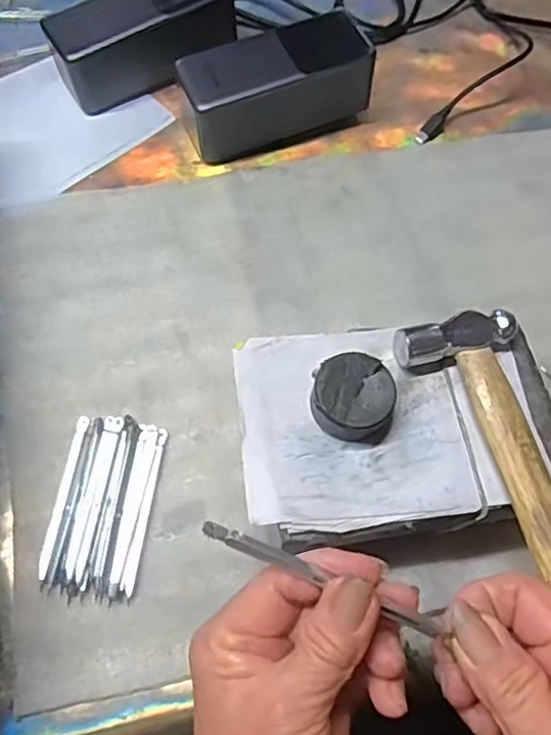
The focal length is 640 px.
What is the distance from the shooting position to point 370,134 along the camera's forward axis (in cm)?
46.5

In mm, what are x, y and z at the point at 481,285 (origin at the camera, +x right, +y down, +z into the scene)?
(135, -54, 420)

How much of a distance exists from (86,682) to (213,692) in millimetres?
124

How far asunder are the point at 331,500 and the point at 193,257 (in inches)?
7.69

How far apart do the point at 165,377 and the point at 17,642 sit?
0.16 metres

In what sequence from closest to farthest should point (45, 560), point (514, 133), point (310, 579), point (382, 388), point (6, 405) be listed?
point (310, 579), point (382, 388), point (45, 560), point (6, 405), point (514, 133)

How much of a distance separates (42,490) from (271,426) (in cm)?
13.9

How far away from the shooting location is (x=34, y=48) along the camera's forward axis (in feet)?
1.57

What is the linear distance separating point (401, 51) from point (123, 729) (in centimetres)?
49.7

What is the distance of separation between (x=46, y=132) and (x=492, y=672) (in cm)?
42.3

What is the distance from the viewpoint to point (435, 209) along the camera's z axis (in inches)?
17.34

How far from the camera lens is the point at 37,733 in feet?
1.00

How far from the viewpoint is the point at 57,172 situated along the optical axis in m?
0.43

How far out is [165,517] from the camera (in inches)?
13.78

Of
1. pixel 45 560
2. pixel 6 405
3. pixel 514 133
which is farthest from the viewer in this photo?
pixel 514 133

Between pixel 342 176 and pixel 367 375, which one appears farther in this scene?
pixel 342 176

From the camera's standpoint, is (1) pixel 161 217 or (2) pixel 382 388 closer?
(2) pixel 382 388

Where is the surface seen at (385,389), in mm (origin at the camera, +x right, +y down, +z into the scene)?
(52, 11, 302)

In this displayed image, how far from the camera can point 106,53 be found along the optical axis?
0.43 m

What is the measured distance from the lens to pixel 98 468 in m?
0.35

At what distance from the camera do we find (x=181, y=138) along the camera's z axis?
1.489ft

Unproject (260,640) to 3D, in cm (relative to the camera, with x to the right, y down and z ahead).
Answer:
(-0.6, 9.9, 23.1)
